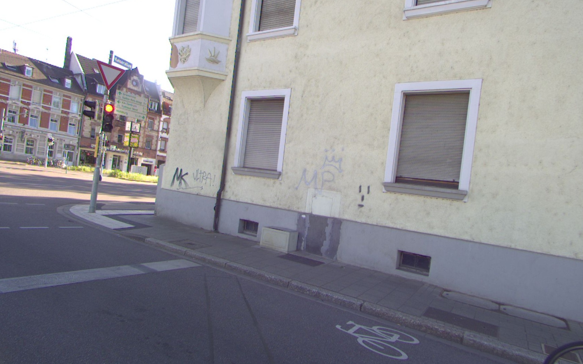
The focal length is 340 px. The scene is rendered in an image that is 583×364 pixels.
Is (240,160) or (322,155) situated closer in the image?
(322,155)

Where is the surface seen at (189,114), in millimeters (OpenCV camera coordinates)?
(-2935, -1861, 10088)

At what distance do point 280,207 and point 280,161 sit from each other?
41.4 inches

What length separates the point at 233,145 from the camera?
907cm

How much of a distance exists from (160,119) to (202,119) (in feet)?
206

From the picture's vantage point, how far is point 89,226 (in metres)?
8.45

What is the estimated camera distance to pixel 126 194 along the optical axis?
18.8 meters

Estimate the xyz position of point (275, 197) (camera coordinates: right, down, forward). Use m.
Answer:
(-0.37, 0.35, 8.20)

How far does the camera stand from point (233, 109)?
29.9 ft

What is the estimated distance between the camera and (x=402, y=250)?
6430 mm

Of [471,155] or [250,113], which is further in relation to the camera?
[250,113]

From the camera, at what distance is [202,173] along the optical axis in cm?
964

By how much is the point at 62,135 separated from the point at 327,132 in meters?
58.4

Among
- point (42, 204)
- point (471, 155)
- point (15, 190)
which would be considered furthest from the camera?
point (15, 190)

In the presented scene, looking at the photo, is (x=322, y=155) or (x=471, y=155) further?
(x=322, y=155)

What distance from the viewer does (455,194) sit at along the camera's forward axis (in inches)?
234

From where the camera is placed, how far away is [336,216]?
24.1 ft

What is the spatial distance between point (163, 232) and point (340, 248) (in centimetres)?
434

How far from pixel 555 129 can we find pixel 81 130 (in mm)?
63155

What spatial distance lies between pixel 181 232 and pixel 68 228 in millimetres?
2405

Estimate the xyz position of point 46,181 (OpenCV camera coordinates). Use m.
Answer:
(-13.43, 0.00, 19.34)

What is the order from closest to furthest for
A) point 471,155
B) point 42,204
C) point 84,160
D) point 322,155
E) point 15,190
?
point 471,155 < point 322,155 < point 42,204 < point 15,190 < point 84,160

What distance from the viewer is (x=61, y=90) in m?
52.5
